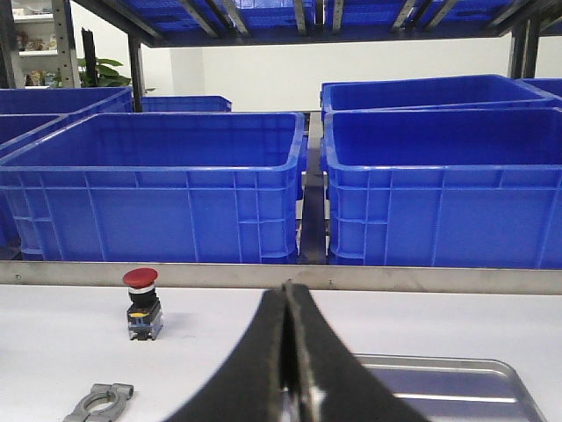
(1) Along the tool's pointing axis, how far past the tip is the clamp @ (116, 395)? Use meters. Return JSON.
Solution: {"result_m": 0.212}
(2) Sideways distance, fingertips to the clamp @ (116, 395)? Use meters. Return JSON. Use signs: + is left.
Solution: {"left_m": 0.153}
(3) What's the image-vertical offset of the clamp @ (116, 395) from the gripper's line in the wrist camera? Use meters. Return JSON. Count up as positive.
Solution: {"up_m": -0.235}
